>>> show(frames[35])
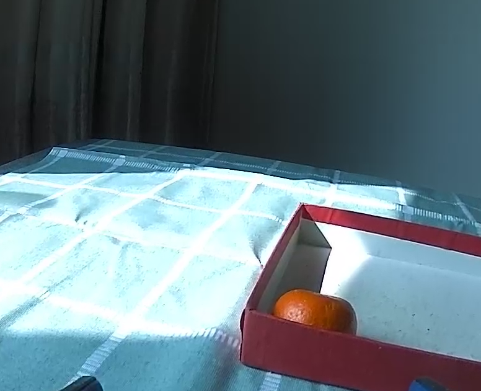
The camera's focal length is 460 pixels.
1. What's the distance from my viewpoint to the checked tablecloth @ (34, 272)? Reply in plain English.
The distance between the lens and the checked tablecloth @ (34, 272) is 11.7 inches.
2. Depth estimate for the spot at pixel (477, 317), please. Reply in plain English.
Along the camera's viewing axis, the spot at pixel (477, 317) is 11.5 inches out.
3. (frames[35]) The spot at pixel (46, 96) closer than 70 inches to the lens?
yes
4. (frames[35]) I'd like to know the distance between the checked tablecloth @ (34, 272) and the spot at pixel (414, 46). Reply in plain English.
The checked tablecloth @ (34, 272) and the spot at pixel (414, 46) are 43.1 inches apart.
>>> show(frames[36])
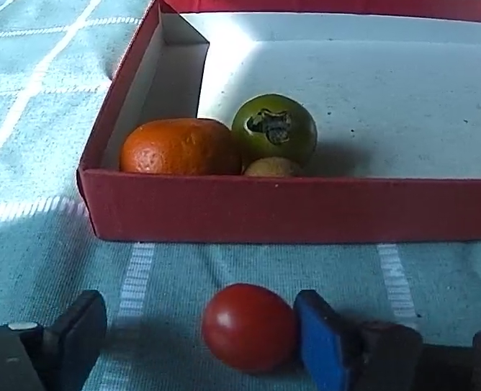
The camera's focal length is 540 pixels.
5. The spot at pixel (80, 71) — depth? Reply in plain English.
The spot at pixel (80, 71) sits 12.2 inches from the camera.
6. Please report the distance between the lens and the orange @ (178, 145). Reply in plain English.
The image puts the orange @ (178, 145) at a depth of 7.4 inches.
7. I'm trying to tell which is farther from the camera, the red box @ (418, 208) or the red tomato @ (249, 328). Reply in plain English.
Checking the red box @ (418, 208) against the red tomato @ (249, 328), the farther from the camera turns out to be the red box.
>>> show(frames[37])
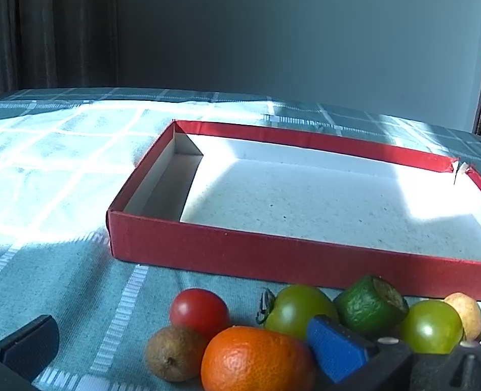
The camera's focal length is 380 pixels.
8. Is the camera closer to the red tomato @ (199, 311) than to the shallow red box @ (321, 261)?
yes
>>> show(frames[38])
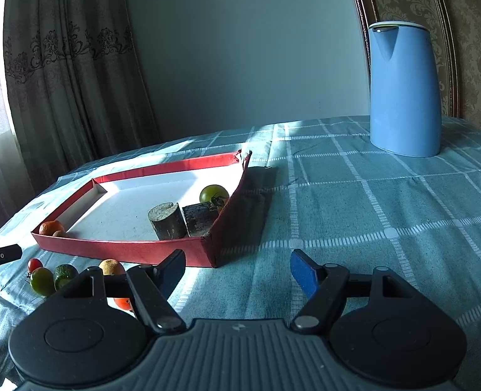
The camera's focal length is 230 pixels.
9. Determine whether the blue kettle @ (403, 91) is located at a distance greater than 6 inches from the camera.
yes
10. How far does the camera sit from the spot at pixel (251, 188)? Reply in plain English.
The camera is separated from the spot at pixel (251, 188) by 12.1 inches.
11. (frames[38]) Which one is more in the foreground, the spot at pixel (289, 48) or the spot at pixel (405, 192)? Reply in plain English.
In the comparison between the spot at pixel (289, 48) and the spot at pixel (405, 192), the closer to the camera is the spot at pixel (405, 192).
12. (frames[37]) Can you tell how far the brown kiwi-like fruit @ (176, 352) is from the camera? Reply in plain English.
The image puts the brown kiwi-like fruit @ (176, 352) at a depth of 5.5 inches.
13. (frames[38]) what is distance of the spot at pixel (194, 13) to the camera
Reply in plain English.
The spot at pixel (194, 13) sits 36.9 inches from the camera.
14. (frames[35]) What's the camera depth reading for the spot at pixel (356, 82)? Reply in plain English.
The camera sees the spot at pixel (356, 82) at a depth of 47.2 inches.
